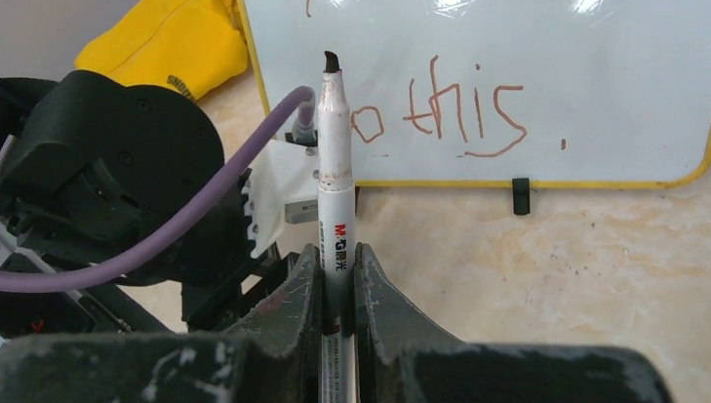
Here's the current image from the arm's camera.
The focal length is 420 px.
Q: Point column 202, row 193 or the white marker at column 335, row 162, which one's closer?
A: white marker at column 335, row 162
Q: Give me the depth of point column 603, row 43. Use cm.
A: 27.9
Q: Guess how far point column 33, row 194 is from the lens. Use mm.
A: 179
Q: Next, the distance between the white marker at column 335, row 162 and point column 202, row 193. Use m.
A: 0.087
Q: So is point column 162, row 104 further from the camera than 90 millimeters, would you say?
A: Yep
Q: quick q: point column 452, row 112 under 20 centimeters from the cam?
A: Nope
